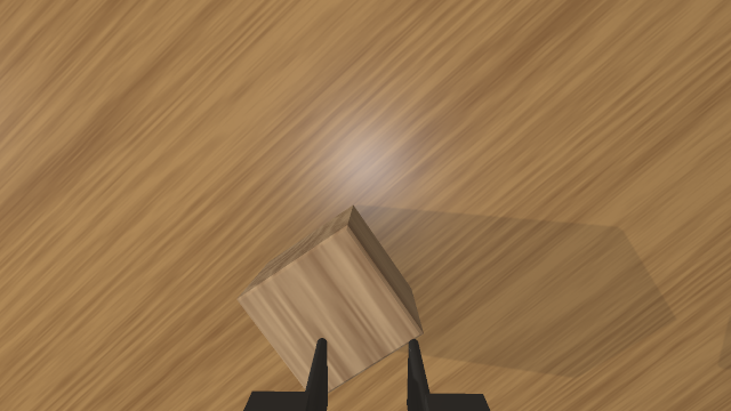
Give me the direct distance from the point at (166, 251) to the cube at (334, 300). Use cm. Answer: 9.4 cm
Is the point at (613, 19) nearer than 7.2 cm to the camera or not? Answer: no
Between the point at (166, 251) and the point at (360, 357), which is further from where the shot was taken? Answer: the point at (166, 251)
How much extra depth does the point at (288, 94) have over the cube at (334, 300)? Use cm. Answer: 3.5 cm
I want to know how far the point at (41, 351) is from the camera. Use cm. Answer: 19.7 cm
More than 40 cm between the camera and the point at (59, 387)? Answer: no
